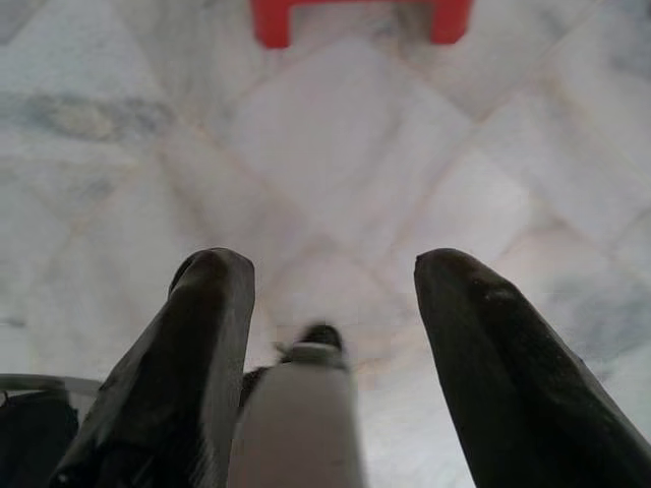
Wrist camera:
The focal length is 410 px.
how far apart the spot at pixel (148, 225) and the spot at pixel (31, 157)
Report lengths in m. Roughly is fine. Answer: Looks like 0.23 meters.
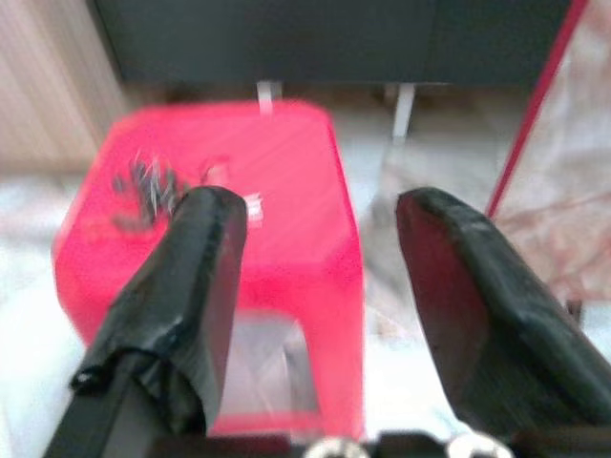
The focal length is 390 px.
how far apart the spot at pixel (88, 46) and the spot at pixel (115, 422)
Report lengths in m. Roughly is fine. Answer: Looks like 1.02 meters.
